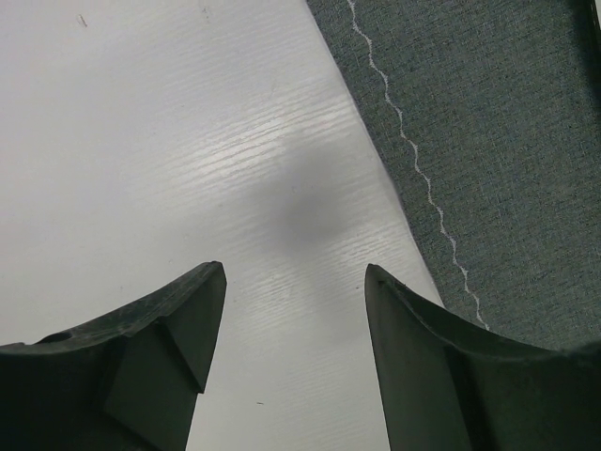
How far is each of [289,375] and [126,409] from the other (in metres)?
0.207

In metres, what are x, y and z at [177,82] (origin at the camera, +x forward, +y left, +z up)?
(0.223, 0.077, 0.090)

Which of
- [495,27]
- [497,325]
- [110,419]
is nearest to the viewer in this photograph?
[110,419]

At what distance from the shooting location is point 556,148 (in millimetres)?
229

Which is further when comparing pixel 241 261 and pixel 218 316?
pixel 241 261

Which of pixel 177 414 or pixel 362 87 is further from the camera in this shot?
pixel 362 87

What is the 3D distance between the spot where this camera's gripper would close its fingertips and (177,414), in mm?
69

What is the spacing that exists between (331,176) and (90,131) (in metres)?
0.154

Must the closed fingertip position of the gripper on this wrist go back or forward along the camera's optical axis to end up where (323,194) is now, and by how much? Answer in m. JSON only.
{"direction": "forward", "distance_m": 0.087}

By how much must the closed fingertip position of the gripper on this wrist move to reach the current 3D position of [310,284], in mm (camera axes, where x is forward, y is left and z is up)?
(100, -8, -21)

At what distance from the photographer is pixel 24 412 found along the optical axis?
0.164 ft

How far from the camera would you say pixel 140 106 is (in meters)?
0.226

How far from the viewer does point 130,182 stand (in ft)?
0.773

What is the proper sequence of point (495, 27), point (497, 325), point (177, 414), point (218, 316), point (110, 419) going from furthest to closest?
point (497, 325)
point (495, 27)
point (218, 316)
point (177, 414)
point (110, 419)

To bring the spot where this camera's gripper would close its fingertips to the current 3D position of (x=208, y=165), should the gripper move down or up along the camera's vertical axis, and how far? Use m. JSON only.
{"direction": "up", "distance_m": 0.056}

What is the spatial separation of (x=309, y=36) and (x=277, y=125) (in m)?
0.055

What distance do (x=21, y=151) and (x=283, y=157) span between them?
6.60 inches

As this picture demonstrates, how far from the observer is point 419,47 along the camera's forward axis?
218 mm

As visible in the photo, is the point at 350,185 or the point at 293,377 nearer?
the point at 350,185

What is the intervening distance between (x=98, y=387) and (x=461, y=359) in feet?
0.196

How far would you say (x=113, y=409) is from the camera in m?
0.066

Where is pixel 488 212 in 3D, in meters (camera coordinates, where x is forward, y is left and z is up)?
(0.239, -0.120, 0.011)

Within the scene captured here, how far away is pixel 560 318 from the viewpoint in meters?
0.253

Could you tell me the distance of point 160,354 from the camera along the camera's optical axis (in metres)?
0.086

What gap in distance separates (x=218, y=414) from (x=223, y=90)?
228 mm

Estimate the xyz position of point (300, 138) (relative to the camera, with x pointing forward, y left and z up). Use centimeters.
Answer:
(22.9, 0.3, 5.6)

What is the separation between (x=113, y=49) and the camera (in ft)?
0.719
